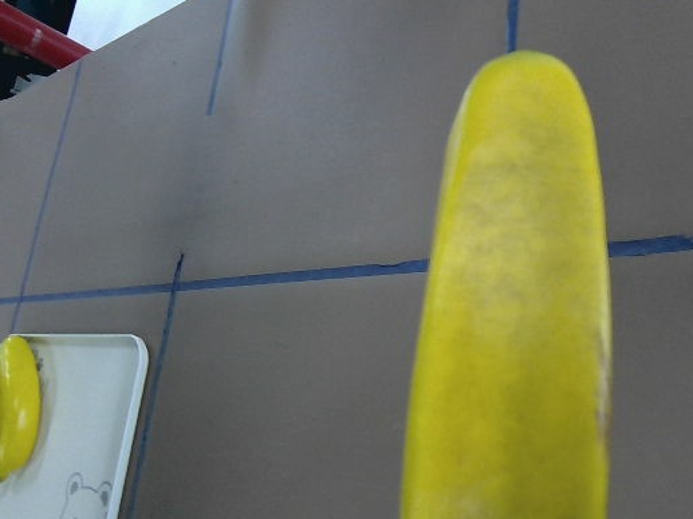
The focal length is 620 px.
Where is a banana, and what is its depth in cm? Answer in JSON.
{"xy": [504, 484], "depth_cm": 10.3}
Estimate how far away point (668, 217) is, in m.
0.374
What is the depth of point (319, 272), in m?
0.544
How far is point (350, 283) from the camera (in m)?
0.517
